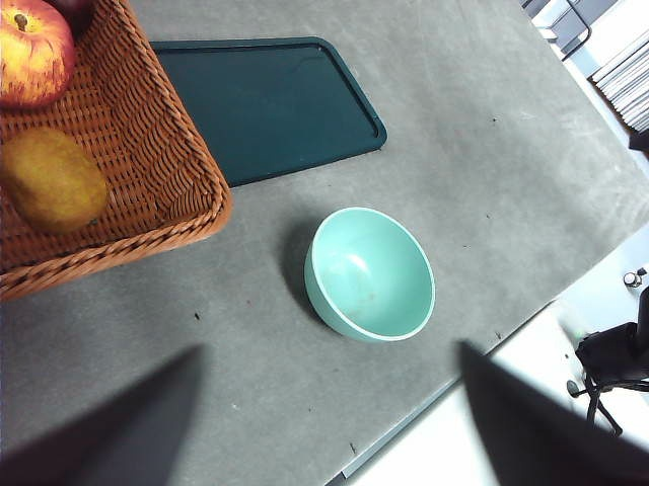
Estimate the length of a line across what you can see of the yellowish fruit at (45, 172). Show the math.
Physical size ≈ 6.9 cm
Opposite edges: (18, 133), (84, 226)
Apparent size = √((84 − 18)² + (226 − 133)²) = 114 px
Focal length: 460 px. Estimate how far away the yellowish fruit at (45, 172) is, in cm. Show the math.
Distance = focal length × physical size ÷ apparent size = 460 × 6.9 ÷ 114 = 27.8 cm
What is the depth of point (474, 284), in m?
0.51
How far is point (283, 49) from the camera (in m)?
0.53
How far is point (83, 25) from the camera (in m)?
0.37
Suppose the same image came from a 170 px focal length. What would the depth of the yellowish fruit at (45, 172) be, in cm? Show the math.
Distance = focal length × physical size ÷ apparent size = 170 × 6.9 ÷ 114 = 10.3 cm
